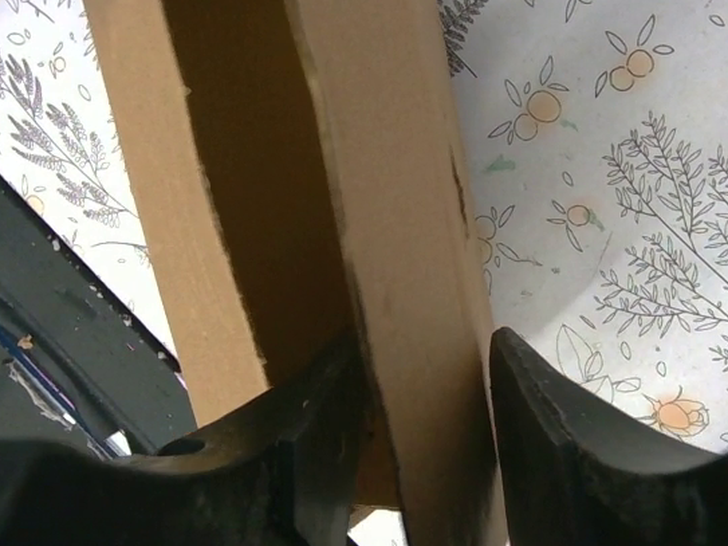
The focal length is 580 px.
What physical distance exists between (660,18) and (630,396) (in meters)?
0.143

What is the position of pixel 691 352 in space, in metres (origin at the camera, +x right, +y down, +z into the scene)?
(0.127, 0.031, 0.212)

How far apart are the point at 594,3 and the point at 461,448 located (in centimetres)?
16.7

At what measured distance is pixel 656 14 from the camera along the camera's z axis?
7.59 inches

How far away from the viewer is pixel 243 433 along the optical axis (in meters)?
0.082

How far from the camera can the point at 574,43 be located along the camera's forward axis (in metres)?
0.203

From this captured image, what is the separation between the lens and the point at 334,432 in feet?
0.333

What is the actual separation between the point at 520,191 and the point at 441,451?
13.6cm

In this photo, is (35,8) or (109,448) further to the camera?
(109,448)

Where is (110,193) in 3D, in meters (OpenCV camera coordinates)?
(-0.114, -0.036, 0.277)

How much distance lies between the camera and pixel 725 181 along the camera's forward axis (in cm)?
19.6

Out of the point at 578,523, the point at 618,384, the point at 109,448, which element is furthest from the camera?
the point at 109,448

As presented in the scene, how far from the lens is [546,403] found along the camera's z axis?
0.089 meters

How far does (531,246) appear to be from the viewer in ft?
0.732

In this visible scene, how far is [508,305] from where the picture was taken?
0.757 feet

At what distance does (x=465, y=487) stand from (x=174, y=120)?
11.0cm

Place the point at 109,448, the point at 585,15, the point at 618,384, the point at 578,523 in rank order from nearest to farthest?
the point at 578,523 → the point at 585,15 → the point at 618,384 → the point at 109,448

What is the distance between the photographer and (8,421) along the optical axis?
0.320 meters

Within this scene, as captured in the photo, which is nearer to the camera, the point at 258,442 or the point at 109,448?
the point at 258,442

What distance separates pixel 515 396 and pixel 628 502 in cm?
5.6

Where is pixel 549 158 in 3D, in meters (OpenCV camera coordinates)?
(0.071, -0.043, 0.214)

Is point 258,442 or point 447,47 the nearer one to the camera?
point 258,442

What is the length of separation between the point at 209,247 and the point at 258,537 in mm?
99
